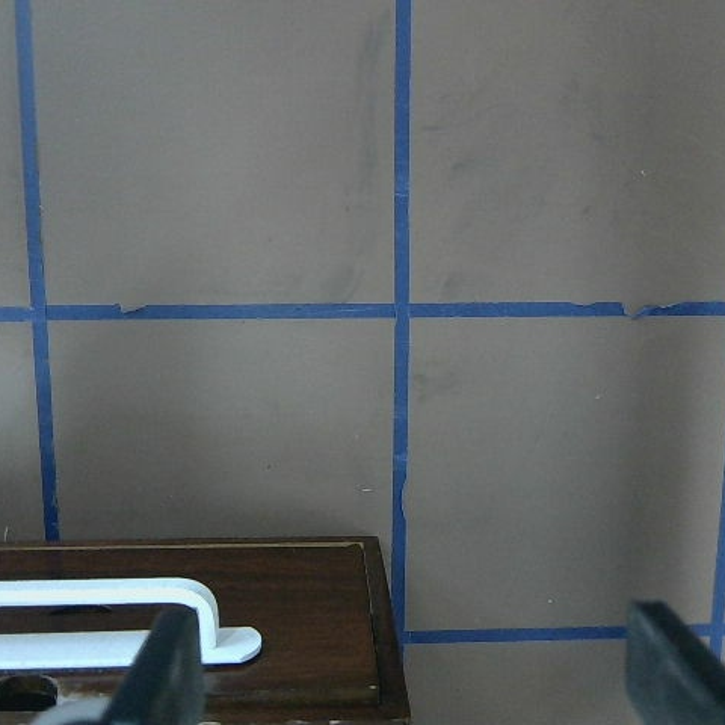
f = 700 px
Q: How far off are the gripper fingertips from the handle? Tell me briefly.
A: Approximately 206 mm.
